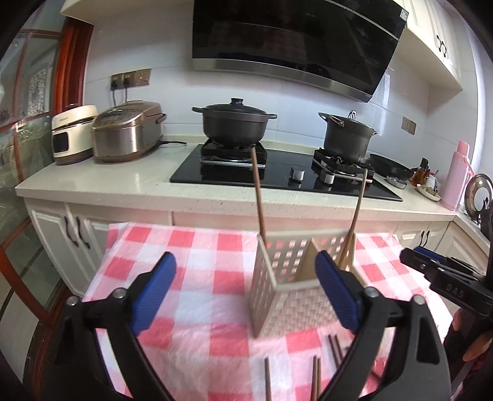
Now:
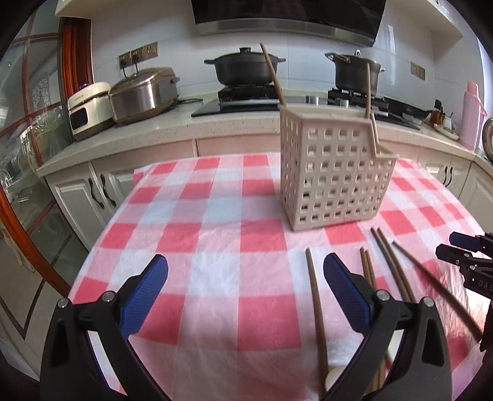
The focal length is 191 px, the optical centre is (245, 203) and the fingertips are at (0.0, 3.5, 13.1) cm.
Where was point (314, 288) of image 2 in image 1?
[268, 391]
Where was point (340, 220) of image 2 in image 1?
[300, 331]
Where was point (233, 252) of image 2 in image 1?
[203, 355]
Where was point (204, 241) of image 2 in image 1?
[177, 339]
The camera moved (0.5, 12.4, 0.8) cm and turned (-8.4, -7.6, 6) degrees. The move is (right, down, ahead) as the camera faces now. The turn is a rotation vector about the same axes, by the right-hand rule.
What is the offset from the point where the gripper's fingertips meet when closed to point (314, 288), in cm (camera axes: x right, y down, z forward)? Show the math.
Match in image 1: (268, 391)
Lens distortion: too large to triangulate
Depth ≈ 17.4 cm
Right of the camera ≈ 7.1 cm
Down from the camera ≈ 8.8 cm
Offset = (right, down, depth) − fingertips = (7.1, 8.8, 17.4) − (0.0, 3.5, 13.1) = (7.1, 5.3, 4.3) cm
Would the fingertips close on that exact spot? no
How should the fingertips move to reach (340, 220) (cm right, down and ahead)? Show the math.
Match in image 1: (300, 331)
Lens distortion: too large to triangulate
Depth ≈ 23.8 cm
Right of the camera ≈ 12.9 cm
Down from the camera ≈ 2.4 cm
Offset = (right, down, depth) − fingertips = (12.9, 2.4, 23.8) − (0.0, 3.5, 13.1) = (12.9, -1.1, 10.7) cm
Would the fingertips close on that exact spot? no
